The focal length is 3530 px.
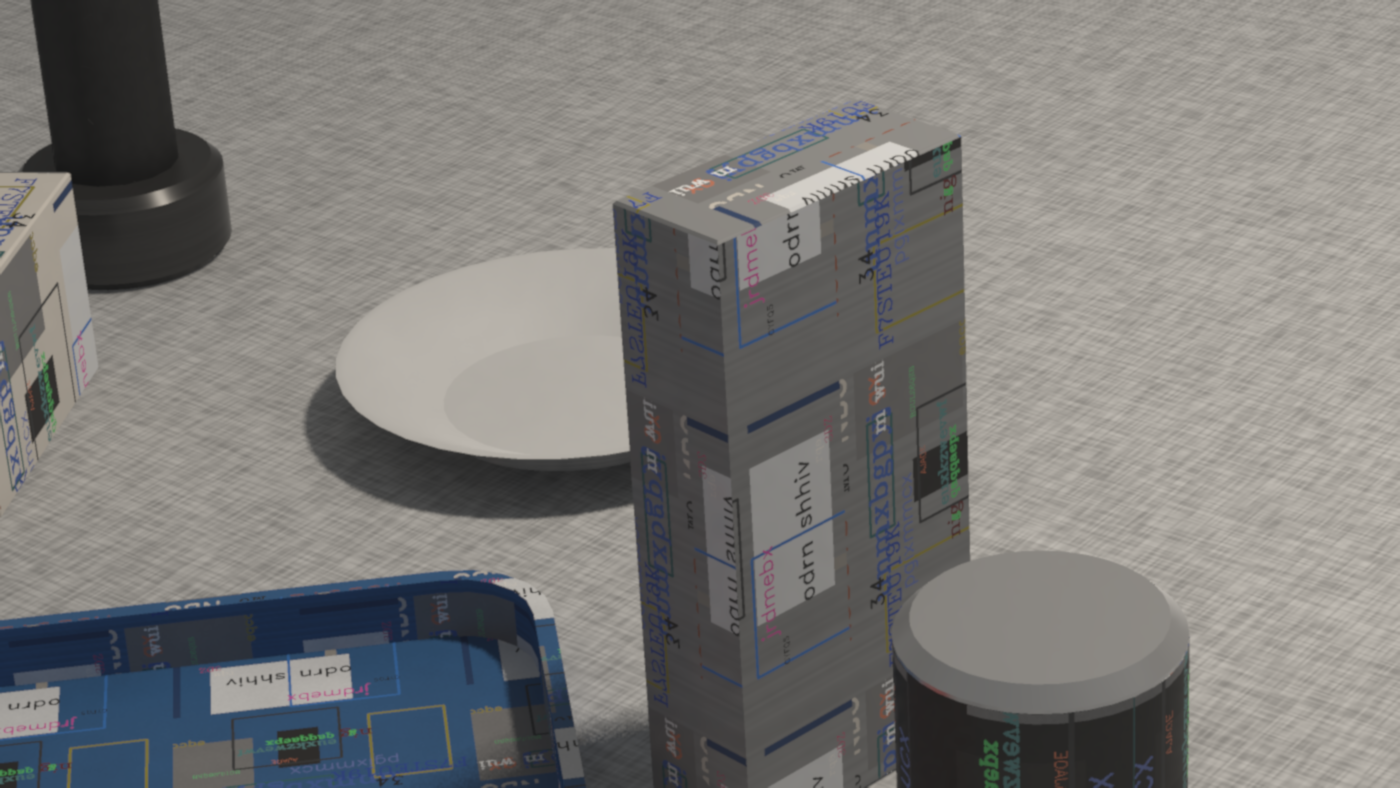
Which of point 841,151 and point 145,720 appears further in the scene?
point 145,720

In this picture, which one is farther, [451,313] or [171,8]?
[171,8]

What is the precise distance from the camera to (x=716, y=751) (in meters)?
0.916

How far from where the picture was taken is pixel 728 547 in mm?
881

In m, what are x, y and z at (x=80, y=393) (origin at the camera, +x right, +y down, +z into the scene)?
(-0.207, 0.000, 1.180)

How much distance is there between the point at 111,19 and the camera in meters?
1.223

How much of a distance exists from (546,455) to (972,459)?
135mm

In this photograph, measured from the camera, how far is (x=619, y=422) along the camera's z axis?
1135mm

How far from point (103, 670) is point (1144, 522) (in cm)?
31.3

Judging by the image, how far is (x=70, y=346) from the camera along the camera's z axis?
3.836ft

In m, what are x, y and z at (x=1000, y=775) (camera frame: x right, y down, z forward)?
(0.065, 0.083, 0.768)

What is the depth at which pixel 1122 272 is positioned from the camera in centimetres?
122.4

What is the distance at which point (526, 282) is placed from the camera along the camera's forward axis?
3.953ft

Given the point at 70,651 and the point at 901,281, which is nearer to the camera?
the point at 901,281

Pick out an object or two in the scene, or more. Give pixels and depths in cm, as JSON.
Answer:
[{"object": "box", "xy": [792, 439], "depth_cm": 88.2}]

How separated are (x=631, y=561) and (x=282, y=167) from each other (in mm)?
343

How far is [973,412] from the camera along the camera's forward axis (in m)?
1.137

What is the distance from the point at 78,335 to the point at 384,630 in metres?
0.214
